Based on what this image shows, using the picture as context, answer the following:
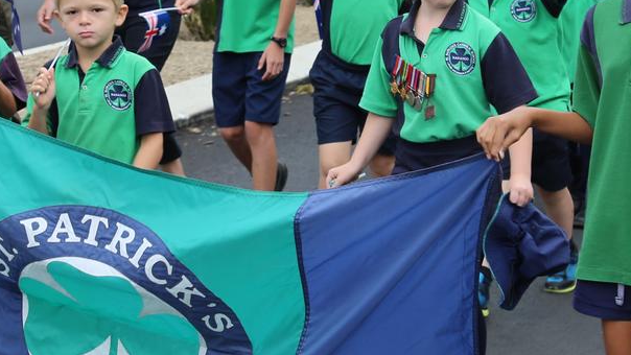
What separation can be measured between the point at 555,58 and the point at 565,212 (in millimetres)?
675

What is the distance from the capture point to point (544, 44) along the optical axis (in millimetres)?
6208

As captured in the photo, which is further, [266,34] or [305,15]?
[305,15]

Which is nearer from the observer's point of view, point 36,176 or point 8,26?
point 36,176

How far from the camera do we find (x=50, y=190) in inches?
164

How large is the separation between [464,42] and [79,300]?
1.70 metres

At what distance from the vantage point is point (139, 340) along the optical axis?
13.5ft

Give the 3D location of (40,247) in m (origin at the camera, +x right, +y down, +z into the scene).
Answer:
(-0.81, 0.21, 4.17)

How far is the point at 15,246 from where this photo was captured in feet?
13.8

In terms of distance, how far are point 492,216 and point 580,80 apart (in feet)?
1.51

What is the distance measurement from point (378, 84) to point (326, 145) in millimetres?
1306

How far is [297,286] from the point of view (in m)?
3.97

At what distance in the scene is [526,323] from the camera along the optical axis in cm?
615

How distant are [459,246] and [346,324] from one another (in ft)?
1.22

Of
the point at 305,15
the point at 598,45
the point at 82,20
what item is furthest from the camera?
the point at 305,15

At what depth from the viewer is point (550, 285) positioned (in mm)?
6597

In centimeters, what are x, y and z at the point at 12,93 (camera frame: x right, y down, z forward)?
(-111, -31, 515)

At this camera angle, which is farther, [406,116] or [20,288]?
[406,116]

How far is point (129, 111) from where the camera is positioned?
496 cm

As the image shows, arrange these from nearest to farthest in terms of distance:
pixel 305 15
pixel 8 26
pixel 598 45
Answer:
pixel 598 45 < pixel 8 26 < pixel 305 15

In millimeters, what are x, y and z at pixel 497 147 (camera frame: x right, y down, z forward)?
(476, -79, 3780)

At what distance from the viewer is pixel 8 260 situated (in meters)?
4.21

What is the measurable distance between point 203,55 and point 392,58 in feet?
26.0
